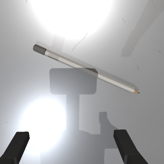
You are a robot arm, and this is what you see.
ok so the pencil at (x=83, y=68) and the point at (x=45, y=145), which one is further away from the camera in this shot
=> the point at (x=45, y=145)
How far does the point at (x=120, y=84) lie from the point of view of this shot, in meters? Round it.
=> 0.16 m
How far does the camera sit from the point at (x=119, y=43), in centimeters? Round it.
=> 16 cm
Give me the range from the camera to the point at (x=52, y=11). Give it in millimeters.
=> 143 mm
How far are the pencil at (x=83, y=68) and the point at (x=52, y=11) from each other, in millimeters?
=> 67 mm
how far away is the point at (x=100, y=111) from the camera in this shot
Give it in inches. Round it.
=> 7 in
